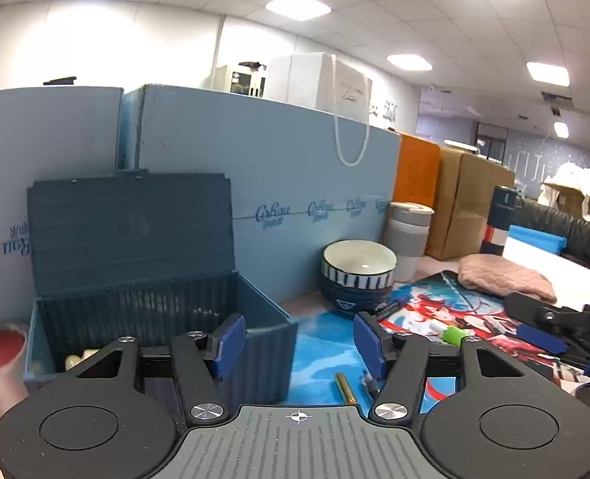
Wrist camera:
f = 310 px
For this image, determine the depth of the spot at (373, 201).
532 mm

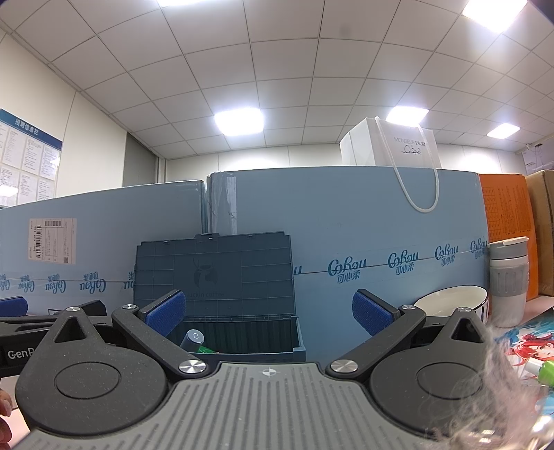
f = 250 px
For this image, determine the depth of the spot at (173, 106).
2662 mm

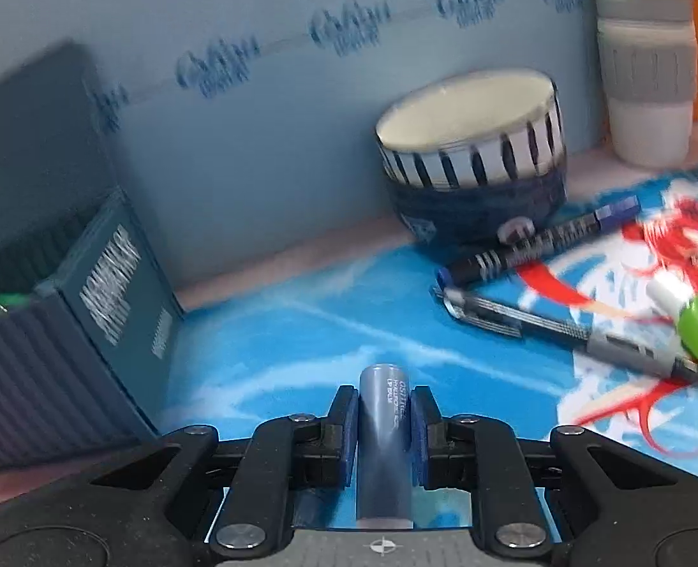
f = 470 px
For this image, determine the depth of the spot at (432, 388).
197 mm

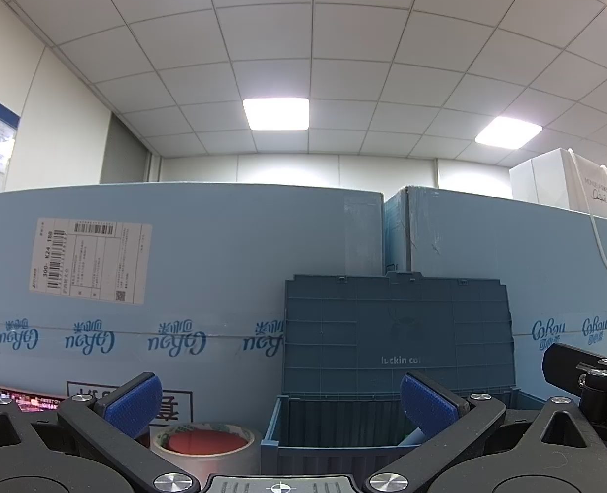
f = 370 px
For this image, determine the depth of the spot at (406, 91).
2841 mm

